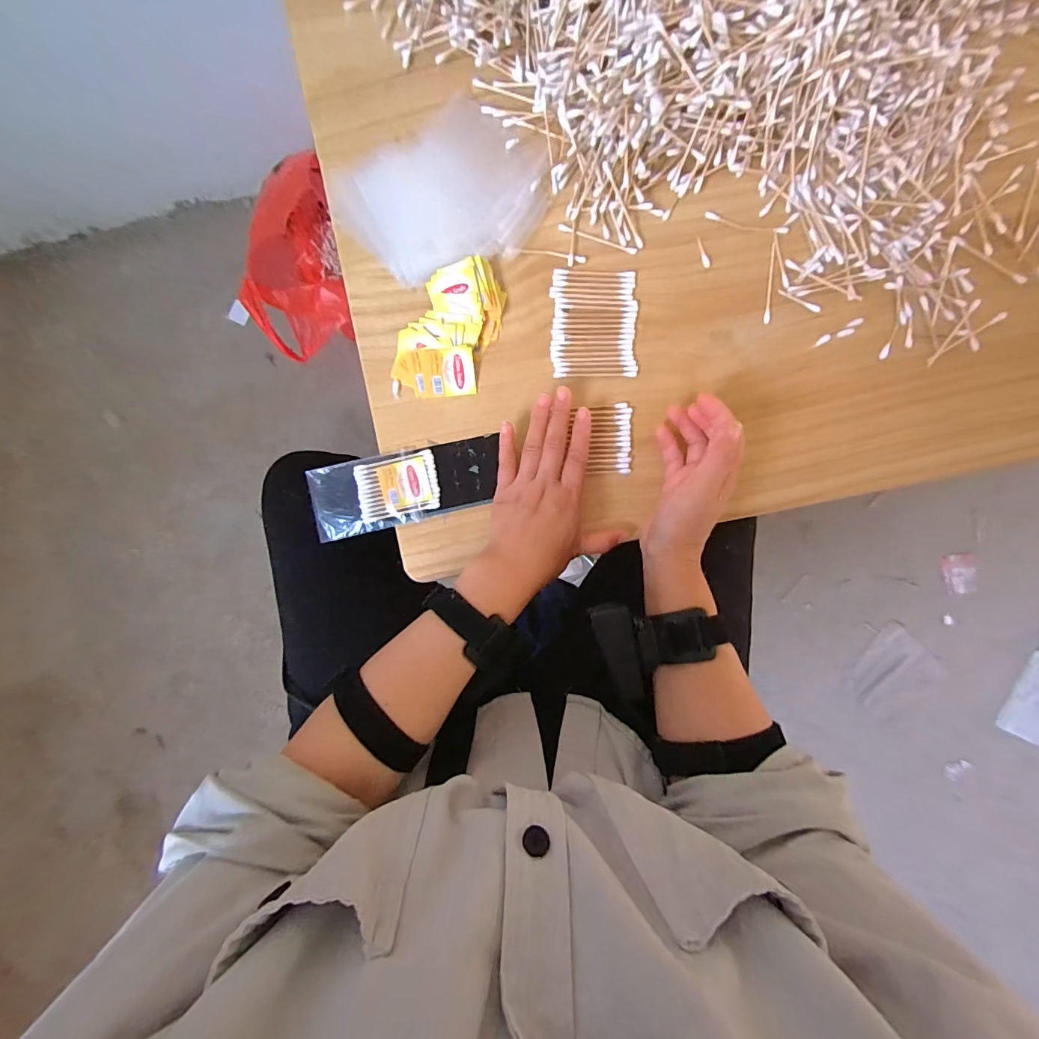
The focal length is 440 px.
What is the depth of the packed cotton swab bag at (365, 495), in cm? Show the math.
Endpoints: (312, 507), (437, 480)
Physical size ≈ 11.4 cm
Size in the image = √((437 - 312)² + (507 - 480)²) = 128 px
Distance from the camera = focal length · physical size / size in the image = 440 · 11.4 / 128 = 39.2 cm
